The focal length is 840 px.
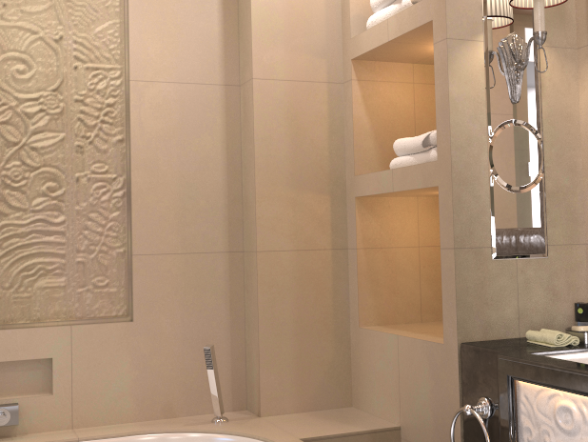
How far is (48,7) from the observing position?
9.95 ft

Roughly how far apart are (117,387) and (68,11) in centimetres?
136

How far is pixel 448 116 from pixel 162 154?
1.13 metres

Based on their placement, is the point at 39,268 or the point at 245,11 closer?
the point at 39,268

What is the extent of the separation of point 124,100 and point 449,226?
1.32m

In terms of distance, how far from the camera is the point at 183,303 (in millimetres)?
3154

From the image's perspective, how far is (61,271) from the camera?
303 centimetres

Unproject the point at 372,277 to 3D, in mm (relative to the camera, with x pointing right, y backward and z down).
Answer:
(297, -3190, 214)

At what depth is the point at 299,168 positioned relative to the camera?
318 cm

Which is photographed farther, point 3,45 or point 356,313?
point 356,313

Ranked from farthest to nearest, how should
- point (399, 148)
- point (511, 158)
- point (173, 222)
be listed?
point (173, 222), point (399, 148), point (511, 158)

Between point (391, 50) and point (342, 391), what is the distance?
128cm

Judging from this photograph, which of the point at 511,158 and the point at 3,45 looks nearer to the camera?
the point at 511,158

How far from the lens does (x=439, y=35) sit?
2.59 m

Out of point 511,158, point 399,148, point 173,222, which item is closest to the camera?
point 511,158

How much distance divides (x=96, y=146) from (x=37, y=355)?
76cm

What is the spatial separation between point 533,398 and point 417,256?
45.6 inches

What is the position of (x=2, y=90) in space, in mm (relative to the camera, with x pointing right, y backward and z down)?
(-1019, -2974, -455)

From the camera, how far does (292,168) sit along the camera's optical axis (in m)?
3.17

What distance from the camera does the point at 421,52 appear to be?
10.1 feet

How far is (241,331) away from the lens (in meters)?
3.23

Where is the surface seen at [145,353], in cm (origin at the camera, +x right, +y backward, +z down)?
(-54, -310, 48)

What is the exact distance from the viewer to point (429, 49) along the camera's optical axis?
119 inches
